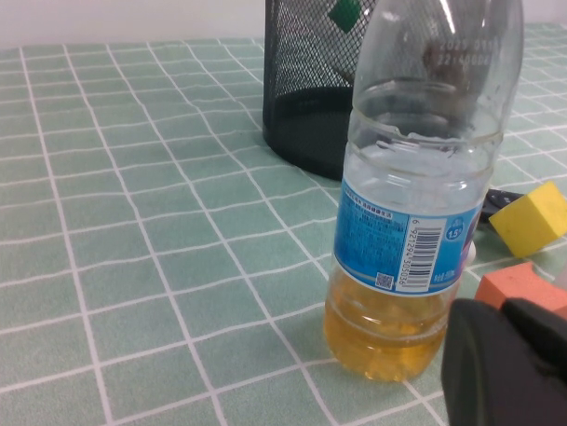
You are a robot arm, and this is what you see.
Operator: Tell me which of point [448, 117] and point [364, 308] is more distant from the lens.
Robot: point [364, 308]
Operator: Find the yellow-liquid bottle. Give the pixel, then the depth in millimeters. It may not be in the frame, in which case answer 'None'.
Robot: [421, 177], 222 millimetres
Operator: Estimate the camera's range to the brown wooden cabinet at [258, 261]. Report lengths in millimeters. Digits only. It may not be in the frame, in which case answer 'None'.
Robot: None
